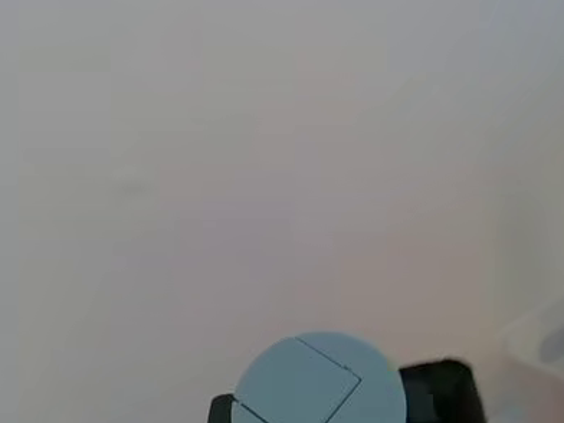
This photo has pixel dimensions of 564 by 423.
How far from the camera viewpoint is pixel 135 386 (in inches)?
17.39

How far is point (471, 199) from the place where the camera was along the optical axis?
1.793ft

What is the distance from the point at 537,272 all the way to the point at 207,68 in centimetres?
39.9

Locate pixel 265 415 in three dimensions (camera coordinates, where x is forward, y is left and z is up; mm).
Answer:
(167, 5, -60)

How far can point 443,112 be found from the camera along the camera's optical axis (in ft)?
1.721

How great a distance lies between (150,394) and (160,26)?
283 mm

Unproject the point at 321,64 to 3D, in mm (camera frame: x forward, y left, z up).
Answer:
(475, -33, 123)

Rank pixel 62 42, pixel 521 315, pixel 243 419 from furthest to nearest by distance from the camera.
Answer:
1. pixel 521 315
2. pixel 62 42
3. pixel 243 419

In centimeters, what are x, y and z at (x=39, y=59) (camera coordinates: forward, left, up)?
(39.8, 16.8, 10.5)

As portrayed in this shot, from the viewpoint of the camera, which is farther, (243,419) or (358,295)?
(358,295)

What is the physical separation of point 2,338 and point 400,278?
0.333 m

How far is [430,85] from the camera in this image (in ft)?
1.693

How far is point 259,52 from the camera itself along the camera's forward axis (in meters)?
0.455

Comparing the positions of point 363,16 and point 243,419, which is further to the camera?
point 363,16

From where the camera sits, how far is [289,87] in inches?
18.39

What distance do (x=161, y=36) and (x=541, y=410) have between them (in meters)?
0.430

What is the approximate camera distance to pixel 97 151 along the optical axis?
41.7 cm

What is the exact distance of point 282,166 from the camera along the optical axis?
471mm

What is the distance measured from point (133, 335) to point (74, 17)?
23.7cm

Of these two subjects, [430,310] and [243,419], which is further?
[430,310]

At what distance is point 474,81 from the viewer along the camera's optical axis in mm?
534

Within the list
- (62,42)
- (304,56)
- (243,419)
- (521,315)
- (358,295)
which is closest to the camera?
(243,419)

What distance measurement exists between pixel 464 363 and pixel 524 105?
0.288 meters
